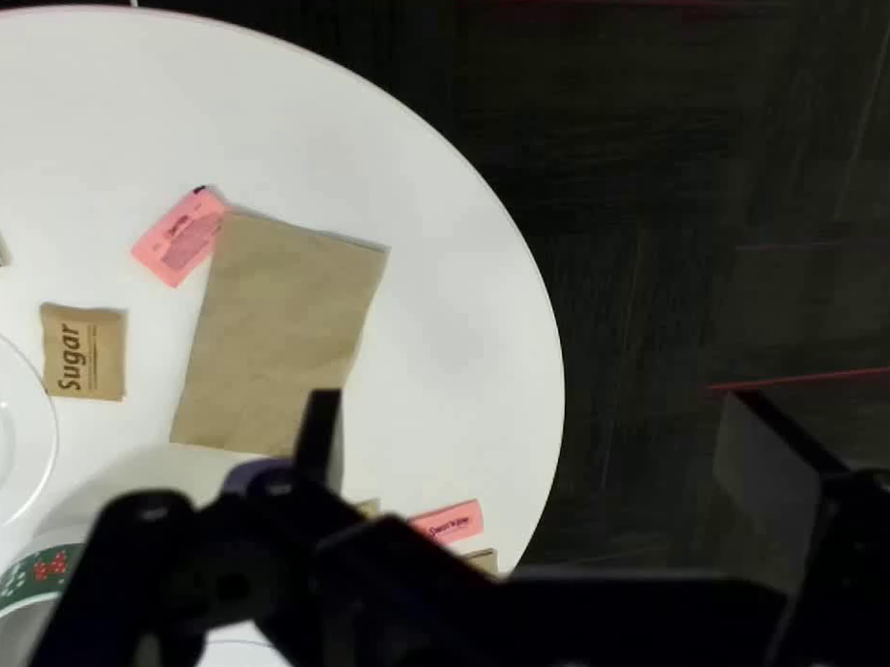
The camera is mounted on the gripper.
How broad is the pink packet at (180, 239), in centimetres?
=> 3.5 centimetres
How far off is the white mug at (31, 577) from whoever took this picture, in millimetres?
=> 418 millimetres
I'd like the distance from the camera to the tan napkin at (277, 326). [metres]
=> 0.460 metres
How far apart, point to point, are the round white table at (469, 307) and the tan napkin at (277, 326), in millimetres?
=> 135 millimetres
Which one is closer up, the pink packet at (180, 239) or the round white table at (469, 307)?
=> The pink packet
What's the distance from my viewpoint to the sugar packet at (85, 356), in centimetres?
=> 44.0 centimetres
